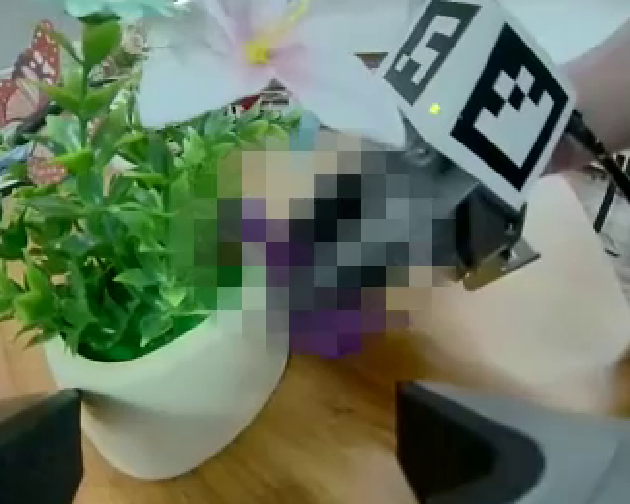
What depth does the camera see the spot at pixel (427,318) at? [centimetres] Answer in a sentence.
The estimated depth of the spot at pixel (427,318) from the camera is 22.2 cm.
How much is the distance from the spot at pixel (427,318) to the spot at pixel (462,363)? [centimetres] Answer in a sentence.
The vector from the spot at pixel (427,318) to the spot at pixel (462,363) has a length of 4.3 cm.
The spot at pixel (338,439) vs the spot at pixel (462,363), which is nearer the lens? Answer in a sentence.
From the camera's viewpoint, the closer of the spot at pixel (338,439) and the spot at pixel (462,363) is the spot at pixel (338,439).
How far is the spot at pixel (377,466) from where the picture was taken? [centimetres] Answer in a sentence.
In camera coordinates, the spot at pixel (377,466) has a depth of 13.0 cm.
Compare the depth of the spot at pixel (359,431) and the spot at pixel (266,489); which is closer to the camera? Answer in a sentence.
Checking the spot at pixel (359,431) against the spot at pixel (266,489), the one with less depth is the spot at pixel (266,489).
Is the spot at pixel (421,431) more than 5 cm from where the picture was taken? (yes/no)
Yes.
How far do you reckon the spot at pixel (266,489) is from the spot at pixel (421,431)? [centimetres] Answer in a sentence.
The estimated distance from the spot at pixel (421,431) to the spot at pixel (266,489) is 7.7 cm.
